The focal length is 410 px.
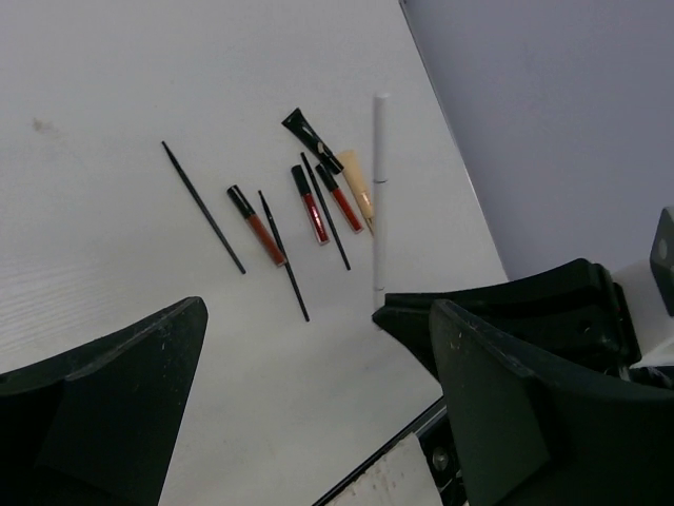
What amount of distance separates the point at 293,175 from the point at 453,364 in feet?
1.382

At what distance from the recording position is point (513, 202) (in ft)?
2.474

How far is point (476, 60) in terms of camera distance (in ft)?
2.406

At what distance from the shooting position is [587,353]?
19.1cm

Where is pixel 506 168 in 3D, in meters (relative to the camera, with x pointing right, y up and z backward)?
(0.315, 0.166, -0.747)

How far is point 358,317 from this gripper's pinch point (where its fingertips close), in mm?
377

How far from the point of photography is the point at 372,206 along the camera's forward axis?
57.7 cm

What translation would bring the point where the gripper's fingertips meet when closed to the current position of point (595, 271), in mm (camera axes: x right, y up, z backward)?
(145, 10, -67)

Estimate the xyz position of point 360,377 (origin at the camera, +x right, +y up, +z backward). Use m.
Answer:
(0.034, -0.144, -0.501)

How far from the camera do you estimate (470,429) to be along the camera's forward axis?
0.354 feet

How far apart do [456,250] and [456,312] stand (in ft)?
1.870

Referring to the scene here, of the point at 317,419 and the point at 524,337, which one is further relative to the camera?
the point at 317,419

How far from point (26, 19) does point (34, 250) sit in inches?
8.65

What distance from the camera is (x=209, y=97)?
468 mm

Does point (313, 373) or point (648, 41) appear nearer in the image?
point (313, 373)

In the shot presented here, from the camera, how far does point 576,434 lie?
0.200 feet

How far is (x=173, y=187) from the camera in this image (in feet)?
1.378

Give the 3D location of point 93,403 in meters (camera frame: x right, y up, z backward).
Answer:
(-0.048, -0.029, -0.081)

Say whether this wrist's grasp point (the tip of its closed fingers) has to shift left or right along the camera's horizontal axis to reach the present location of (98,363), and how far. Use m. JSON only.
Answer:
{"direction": "left", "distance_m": 0.044}

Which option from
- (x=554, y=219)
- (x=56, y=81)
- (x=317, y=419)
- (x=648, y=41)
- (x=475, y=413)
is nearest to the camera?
(x=475, y=413)

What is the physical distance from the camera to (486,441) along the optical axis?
9.6 centimetres

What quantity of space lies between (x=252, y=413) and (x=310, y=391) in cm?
7.1

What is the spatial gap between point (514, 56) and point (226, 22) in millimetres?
475

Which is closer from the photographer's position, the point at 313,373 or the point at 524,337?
the point at 524,337

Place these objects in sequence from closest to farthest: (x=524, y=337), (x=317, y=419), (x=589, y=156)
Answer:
(x=524, y=337) < (x=317, y=419) < (x=589, y=156)

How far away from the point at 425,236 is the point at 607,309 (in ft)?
1.413

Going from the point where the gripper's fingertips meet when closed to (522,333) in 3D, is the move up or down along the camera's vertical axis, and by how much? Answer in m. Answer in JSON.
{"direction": "down", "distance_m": 0.021}
